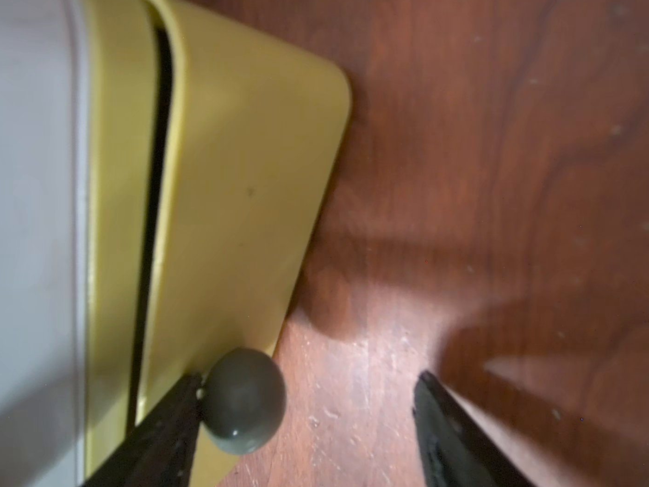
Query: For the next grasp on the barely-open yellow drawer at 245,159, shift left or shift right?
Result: Relative to the end effector, the barely-open yellow drawer at 245,159 falls on the left.
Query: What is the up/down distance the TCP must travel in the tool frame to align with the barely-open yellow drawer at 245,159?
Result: In the gripper's frame, the barely-open yellow drawer at 245,159 sits relative to its pointing line, up or down, at 66 millimeters up.
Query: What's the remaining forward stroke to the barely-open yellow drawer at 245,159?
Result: Along the tool axis, the barely-open yellow drawer at 245,159 sits beyond the tool tip by 8 millimeters.
